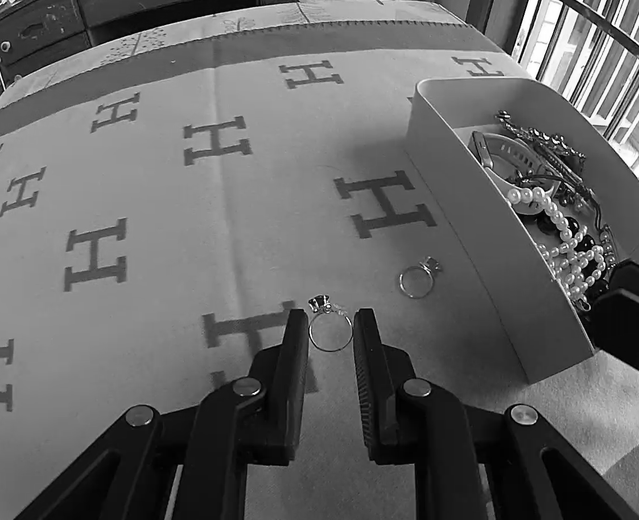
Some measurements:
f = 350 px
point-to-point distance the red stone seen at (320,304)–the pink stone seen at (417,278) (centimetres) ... 5.0
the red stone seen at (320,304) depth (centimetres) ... 16.4
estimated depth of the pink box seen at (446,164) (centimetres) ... 17.5
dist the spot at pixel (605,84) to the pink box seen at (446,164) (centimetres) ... 151.9
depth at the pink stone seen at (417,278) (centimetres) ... 17.2
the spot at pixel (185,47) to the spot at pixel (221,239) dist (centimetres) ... 26.0
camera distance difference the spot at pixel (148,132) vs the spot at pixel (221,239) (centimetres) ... 4.7
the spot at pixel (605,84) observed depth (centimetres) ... 95.2
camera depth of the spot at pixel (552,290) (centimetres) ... 11.8
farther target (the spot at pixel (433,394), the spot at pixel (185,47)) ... spot at pixel (185,47)
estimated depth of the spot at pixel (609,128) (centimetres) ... 46.0
